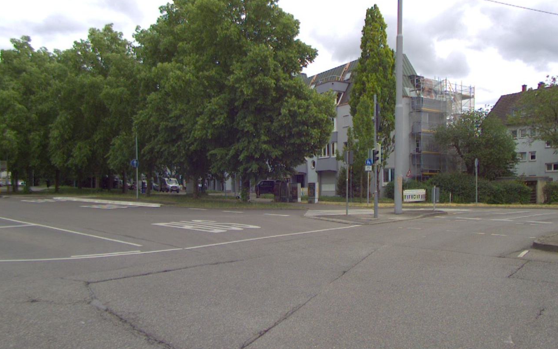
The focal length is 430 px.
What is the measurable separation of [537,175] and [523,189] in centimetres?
609

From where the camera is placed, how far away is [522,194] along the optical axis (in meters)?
38.1

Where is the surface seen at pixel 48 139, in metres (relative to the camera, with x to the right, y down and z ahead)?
(-22.04, -3.22, 41.12)

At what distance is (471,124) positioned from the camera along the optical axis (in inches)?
1484

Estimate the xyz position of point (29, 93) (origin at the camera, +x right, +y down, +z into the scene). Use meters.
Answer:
(-26.50, -8.23, 45.84)

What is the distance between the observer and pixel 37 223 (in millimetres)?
15672

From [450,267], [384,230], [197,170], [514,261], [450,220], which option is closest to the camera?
[450,267]

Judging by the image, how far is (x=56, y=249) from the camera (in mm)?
9665

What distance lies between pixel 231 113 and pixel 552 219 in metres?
20.3

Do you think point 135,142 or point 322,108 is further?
point 135,142

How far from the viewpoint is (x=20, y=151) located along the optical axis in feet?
141

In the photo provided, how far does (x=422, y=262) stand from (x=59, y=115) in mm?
40501

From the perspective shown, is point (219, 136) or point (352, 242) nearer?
point (352, 242)

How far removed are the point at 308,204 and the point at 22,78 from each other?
3261 cm

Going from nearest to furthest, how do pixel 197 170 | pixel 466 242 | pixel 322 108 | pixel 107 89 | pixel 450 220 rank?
pixel 466 242, pixel 450 220, pixel 322 108, pixel 197 170, pixel 107 89

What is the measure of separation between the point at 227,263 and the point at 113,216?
12.4 metres

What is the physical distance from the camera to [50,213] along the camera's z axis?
20785mm

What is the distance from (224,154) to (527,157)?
4368cm

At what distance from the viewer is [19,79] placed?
42512 mm

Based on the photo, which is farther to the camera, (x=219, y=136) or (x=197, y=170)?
(x=197, y=170)

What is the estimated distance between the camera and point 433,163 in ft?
142

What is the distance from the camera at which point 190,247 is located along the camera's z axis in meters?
10.2

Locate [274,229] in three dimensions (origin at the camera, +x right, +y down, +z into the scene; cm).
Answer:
(-16, 172, 1404)
